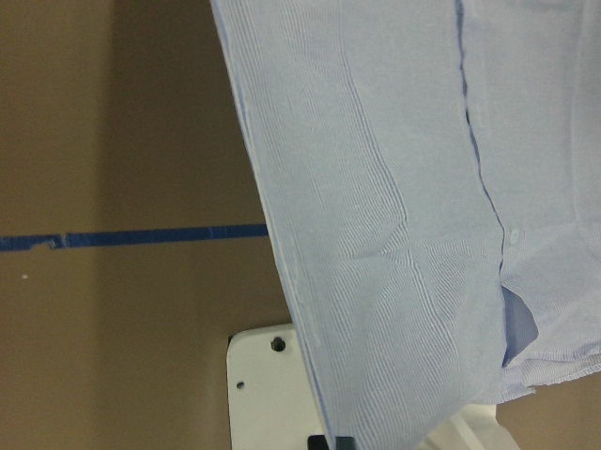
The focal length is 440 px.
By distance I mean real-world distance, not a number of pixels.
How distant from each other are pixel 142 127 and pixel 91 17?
0.07 meters

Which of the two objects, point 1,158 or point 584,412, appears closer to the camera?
point 1,158

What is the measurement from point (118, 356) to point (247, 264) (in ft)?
0.36

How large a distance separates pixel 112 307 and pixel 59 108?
0.14 meters

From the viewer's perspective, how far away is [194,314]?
32.0 centimetres

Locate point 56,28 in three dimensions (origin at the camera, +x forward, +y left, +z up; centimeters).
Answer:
(27.8, 15.6, 12.8)

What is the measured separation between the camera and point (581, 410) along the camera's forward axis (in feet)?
1.50

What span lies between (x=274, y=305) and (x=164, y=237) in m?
0.10

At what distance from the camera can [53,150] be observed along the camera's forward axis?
285 millimetres

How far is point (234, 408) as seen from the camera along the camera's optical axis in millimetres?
333

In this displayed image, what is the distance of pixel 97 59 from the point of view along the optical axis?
0.944ft

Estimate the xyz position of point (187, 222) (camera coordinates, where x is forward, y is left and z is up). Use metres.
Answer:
(0.316, 0.082, 0.004)

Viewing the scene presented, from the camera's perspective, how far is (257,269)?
1.095 ft

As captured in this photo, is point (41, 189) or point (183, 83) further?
point (183, 83)

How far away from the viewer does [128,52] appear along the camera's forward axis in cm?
29.2

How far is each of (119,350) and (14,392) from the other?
0.07 m

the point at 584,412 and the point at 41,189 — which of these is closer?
the point at 41,189

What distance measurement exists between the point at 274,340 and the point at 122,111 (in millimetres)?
200

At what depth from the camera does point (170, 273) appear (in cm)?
31.2

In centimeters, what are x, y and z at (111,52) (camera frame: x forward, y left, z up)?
(28.9, 12.6, 11.7)

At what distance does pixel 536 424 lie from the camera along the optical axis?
43.8 centimetres
